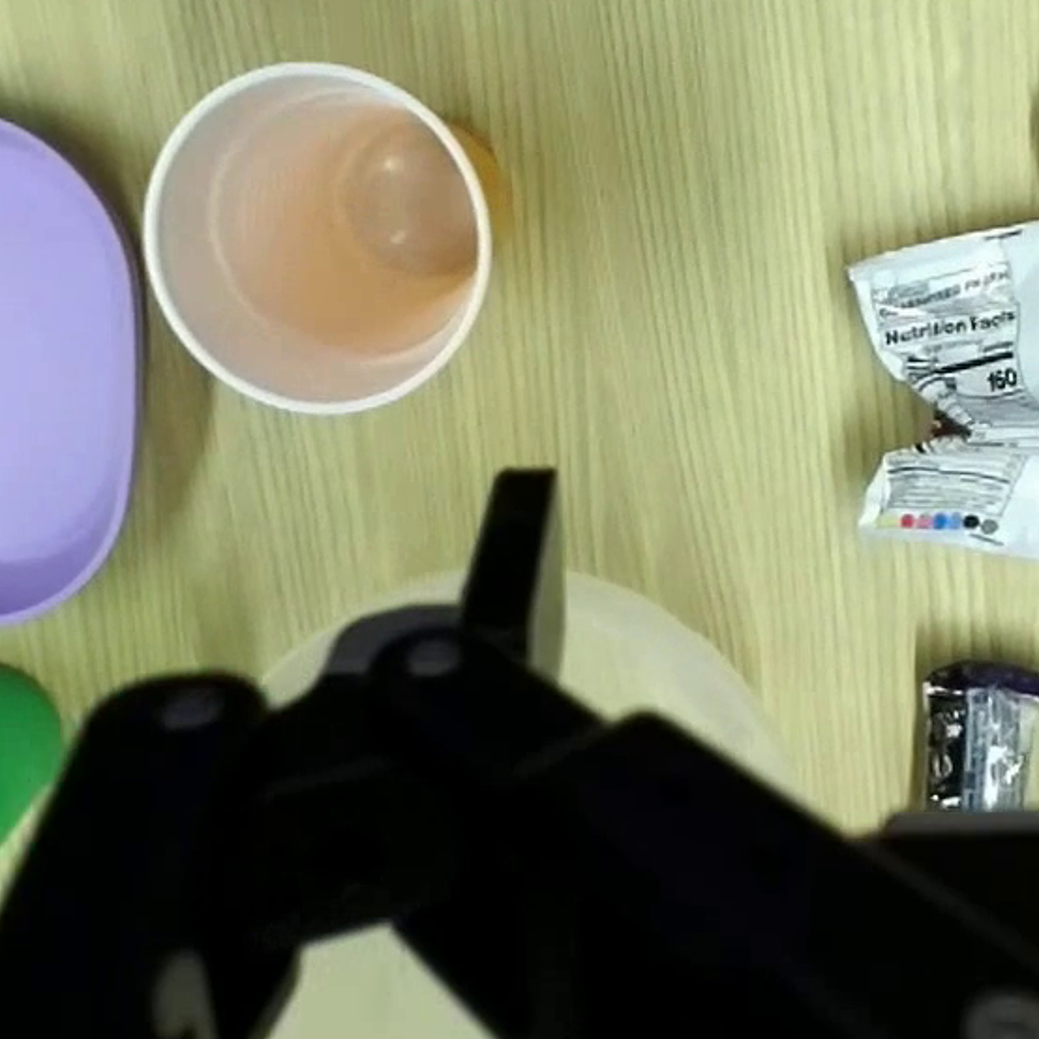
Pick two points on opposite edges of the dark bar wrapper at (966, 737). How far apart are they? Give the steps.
Real span ≈ 4.0 cm
Endpoints: (923, 737), (1038, 737)
Span in the image = 1038 - 923 = 115 px
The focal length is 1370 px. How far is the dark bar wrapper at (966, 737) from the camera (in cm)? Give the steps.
Distance from the camera = focal length × real span / span in the image = 1370 × 4.0 / 115 = 47.7 cm
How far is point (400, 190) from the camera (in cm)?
47.2
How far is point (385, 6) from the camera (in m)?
0.460
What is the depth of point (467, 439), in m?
0.490
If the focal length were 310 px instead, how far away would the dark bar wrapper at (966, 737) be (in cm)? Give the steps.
Distance from the camera = focal length × real span / span in the image = 310 × 4.0 / 115 = 10.8 cm
